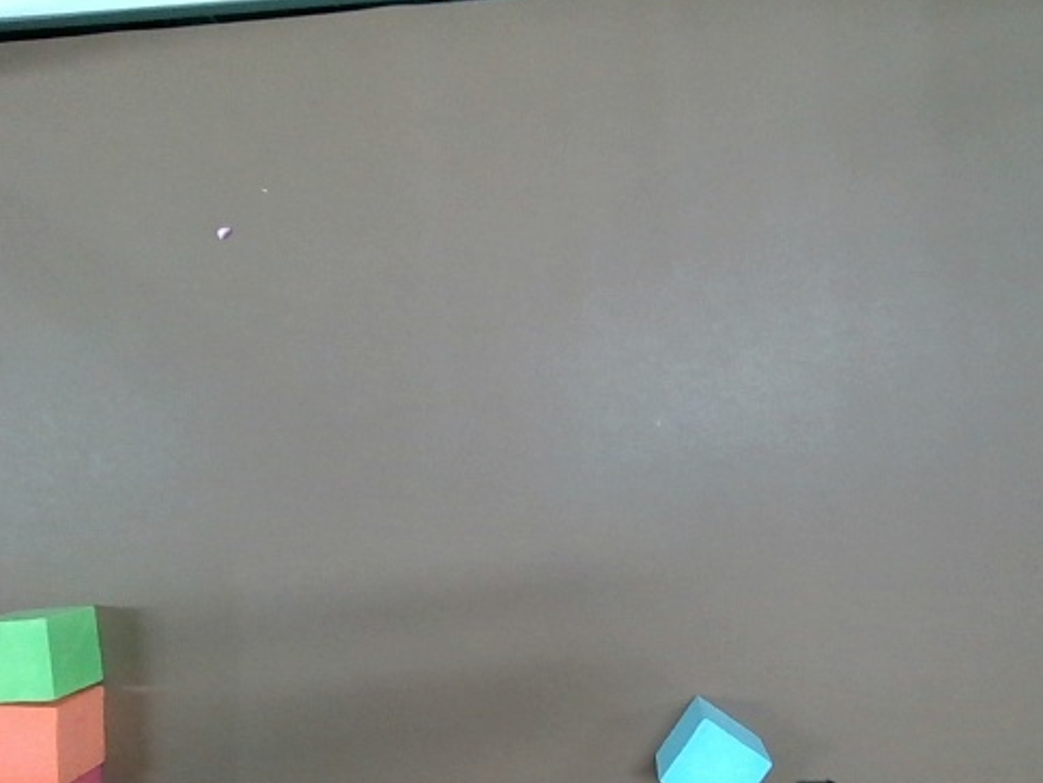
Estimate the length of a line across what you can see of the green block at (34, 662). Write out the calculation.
True span ≈ 6.5 cm
Edges: (30, 611), (38, 701)
Apparent span = √((38 - 30)² + (701 - 611)²) = 90 px
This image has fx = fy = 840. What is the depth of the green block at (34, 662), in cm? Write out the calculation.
Distance from the camera = focal length × true span / apparent span = 840 × 6.5 / 90 = 60.7 cm
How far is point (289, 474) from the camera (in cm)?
64.8
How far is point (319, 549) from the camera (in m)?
0.65
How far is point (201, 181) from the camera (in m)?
0.64
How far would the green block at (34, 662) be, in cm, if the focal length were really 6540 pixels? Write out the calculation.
Distance from the camera = focal length × true span / apparent span = 6540 × 6.5 / 90 = 472.3 cm
